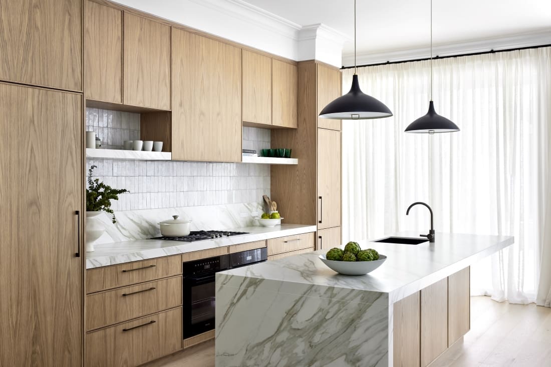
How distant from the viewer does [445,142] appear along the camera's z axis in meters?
6.10

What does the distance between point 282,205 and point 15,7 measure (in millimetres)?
3519

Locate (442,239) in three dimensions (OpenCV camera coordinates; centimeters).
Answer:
(140, 47, 446)

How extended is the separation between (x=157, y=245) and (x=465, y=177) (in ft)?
12.0

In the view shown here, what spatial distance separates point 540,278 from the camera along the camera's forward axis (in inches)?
220

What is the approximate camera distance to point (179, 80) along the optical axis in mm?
4320

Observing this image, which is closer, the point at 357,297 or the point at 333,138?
the point at 357,297

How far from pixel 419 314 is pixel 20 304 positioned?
2.43 m

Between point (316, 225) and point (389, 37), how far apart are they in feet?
7.26

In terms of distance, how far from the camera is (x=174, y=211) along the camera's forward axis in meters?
4.77

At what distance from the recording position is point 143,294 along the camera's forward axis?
3.78 m

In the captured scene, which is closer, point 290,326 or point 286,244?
point 290,326

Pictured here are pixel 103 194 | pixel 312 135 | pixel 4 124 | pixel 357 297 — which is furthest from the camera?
pixel 312 135

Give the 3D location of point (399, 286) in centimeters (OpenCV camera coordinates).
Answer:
(60, 49, 256)

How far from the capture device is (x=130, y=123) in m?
4.37

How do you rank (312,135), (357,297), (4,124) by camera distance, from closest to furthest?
(357,297) → (4,124) → (312,135)

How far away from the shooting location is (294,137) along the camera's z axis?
5.85 metres

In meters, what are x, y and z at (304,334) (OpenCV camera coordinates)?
(0.14, 0.75, 2.65)

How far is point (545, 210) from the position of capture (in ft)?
18.2

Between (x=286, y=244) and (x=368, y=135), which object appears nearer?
(x=286, y=244)

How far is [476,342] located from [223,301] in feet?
8.36

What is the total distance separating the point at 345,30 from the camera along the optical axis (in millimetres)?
5676

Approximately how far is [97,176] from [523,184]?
170 inches
